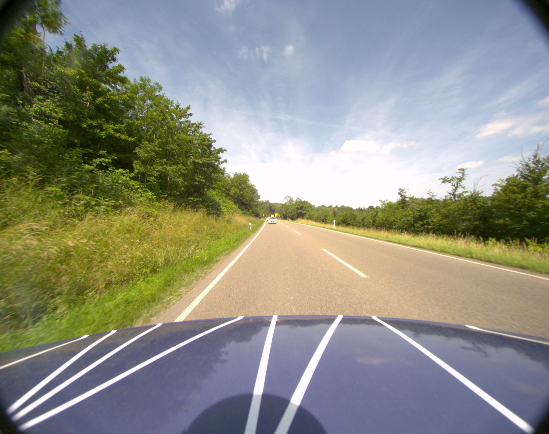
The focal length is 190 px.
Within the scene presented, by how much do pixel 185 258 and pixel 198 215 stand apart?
7.92 metres

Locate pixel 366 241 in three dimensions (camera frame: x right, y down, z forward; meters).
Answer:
(5.86, 1.45, 12.37)

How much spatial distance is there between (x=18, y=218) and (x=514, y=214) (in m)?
26.8

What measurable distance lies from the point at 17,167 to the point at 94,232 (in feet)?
12.0

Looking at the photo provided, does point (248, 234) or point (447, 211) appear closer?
point (248, 234)

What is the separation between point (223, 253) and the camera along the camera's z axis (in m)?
9.08

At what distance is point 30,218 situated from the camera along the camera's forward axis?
4922 mm

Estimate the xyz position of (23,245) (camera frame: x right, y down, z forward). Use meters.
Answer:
(-4.96, 0.52, 3.79)

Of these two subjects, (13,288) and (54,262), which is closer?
(13,288)

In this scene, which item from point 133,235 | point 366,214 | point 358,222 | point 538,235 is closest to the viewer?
point 133,235

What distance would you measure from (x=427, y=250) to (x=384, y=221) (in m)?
24.8

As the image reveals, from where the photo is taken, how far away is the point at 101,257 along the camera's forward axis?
5.24 metres

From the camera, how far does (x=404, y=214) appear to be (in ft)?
92.8

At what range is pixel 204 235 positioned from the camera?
12464mm

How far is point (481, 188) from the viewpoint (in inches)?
671

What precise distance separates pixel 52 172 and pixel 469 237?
28468 millimetres

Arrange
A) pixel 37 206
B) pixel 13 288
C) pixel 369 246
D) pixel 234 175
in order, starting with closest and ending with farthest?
pixel 13 288 < pixel 37 206 < pixel 369 246 < pixel 234 175

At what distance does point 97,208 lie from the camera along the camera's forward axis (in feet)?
23.5

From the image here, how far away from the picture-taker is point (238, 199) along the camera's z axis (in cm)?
4571

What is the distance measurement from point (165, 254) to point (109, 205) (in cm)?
311

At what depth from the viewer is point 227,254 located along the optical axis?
8810mm

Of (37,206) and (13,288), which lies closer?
(13,288)

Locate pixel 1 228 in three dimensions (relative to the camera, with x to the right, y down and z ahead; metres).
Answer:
(-6.14, 0.22, 4.31)
